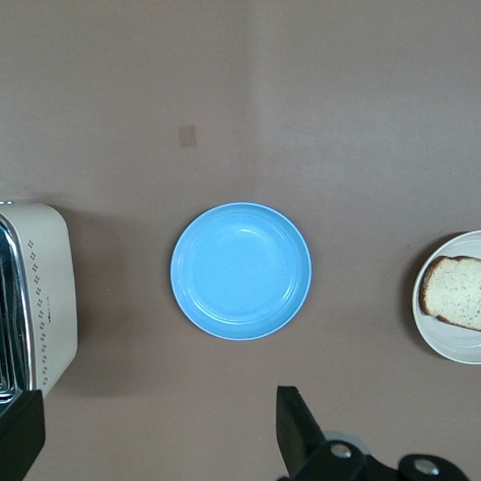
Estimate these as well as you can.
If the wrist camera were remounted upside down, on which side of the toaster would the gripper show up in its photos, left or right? Left
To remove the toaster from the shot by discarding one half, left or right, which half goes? Left
